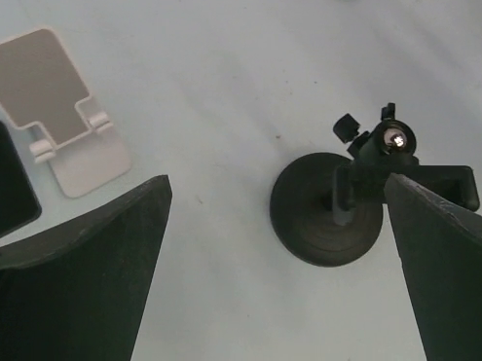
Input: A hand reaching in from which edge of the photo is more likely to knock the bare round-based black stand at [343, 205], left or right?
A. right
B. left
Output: A
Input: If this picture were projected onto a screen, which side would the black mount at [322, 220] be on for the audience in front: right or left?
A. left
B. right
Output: B
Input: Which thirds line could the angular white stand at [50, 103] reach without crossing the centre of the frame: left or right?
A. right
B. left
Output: B
